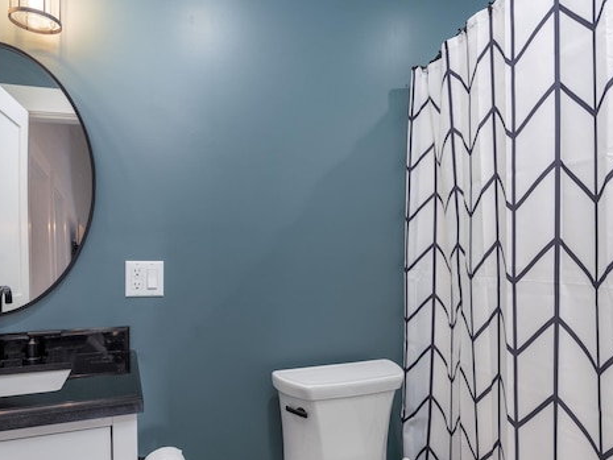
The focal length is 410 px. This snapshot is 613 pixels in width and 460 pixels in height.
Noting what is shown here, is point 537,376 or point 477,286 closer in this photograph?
point 537,376

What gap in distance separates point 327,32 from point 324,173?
0.56m

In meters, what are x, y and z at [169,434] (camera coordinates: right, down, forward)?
(-0.48, 0.71, 1.37)

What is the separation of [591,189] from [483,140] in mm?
373

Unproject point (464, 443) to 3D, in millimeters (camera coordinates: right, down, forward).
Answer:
(557, 758, 1459)

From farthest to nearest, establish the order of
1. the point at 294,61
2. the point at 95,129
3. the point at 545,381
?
the point at 294,61 > the point at 95,129 > the point at 545,381

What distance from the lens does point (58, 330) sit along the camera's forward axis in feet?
4.09

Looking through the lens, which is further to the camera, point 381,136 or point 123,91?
point 381,136

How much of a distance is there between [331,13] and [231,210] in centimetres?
89

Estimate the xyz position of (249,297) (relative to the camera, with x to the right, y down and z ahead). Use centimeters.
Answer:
(-21, 25, 151)

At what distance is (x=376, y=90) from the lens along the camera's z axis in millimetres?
1759

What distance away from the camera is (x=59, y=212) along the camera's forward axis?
4.19 feet

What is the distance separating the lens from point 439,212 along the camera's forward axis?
1.65m

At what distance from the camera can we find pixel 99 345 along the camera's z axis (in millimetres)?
1279

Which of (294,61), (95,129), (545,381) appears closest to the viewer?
(545,381)

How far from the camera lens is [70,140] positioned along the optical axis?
1.30 meters

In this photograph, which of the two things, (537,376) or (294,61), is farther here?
(294,61)

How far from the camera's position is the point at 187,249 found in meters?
1.43

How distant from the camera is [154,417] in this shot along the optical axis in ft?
4.45

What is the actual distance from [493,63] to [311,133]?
0.65 m

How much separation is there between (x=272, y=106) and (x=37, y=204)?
879 mm

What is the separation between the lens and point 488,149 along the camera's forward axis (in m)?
1.35

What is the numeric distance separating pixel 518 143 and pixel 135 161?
1.19 m
